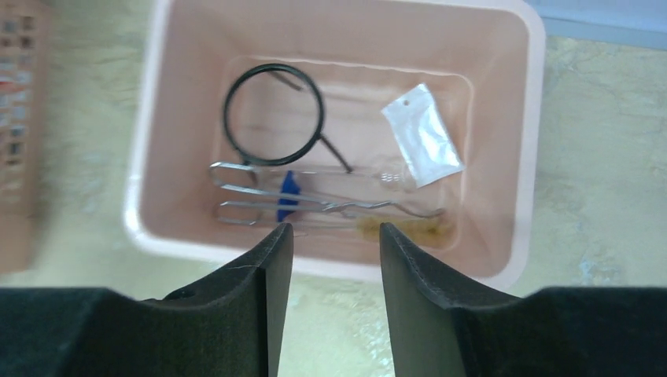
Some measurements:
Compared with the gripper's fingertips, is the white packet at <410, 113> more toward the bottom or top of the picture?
top

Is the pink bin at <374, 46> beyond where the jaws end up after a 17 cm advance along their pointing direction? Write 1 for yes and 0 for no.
1

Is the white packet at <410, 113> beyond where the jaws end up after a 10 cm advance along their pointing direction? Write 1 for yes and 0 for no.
1

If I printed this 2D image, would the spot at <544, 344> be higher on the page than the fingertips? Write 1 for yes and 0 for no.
0

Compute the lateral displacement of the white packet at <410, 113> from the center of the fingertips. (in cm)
right 7.8

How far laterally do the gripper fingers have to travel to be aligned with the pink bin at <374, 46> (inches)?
right 1.3

